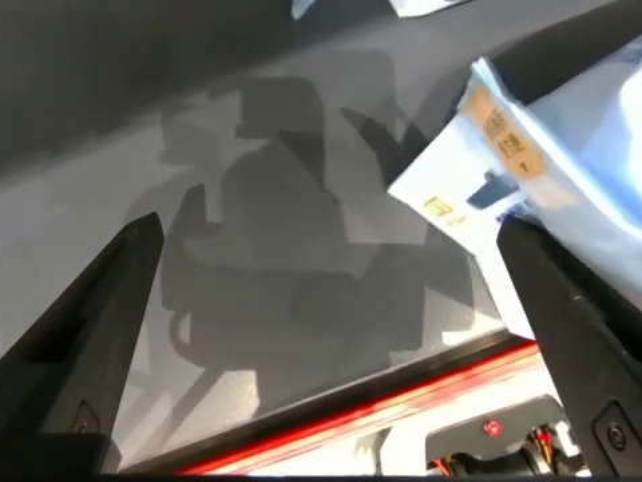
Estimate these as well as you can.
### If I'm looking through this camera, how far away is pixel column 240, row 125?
18.8 centimetres

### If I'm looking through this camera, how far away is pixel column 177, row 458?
17.0 centimetres

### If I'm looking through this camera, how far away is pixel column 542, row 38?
18.0 centimetres

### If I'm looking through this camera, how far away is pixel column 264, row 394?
17.3 centimetres

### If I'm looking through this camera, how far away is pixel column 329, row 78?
18.8 centimetres

